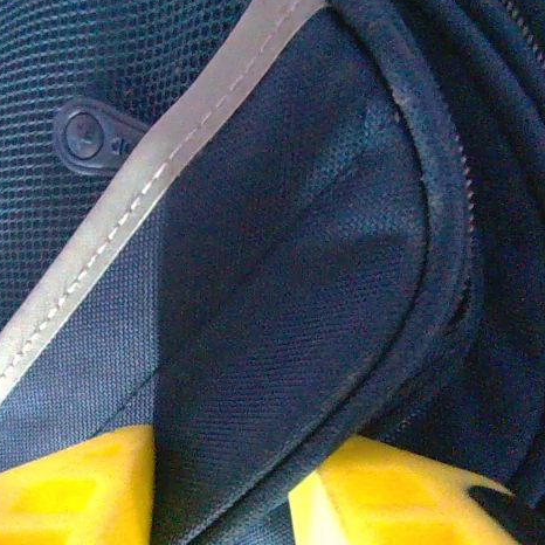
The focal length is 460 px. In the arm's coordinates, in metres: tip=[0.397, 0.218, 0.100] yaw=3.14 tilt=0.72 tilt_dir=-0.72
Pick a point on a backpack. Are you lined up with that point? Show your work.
Backpack: at (263, 222)
Going straight down, the gripper lands at: (220, 443)
Error right in the picture ~ 0.012 m
Error up in the picture ~ 0.044 m
Picture right, in the arm's axes = (cos(yaw), sin(yaw)) = (cos(3.14), sin(3.14)) = (-1.000, 0.002)
Picture up, in the arm's axes = (-sin(yaw), cos(yaw)) = (-0.002, -1.000)
Move = error right * picture right + error up * picture up = 0.012 * (-1.000, 0.002) + 0.044 * (-0.002, -1.000) = (-0.012, -0.044) m
New position = tip + move = (0.397, 0.218) + (-0.012, -0.044) = (0.385, 0.174) m
Distance to move = sqrt((-0.012)**2 + (-0.044)**2) = 0.046 m
Lined up (within 0.02 m)? 0.046 >= 0.02, so no
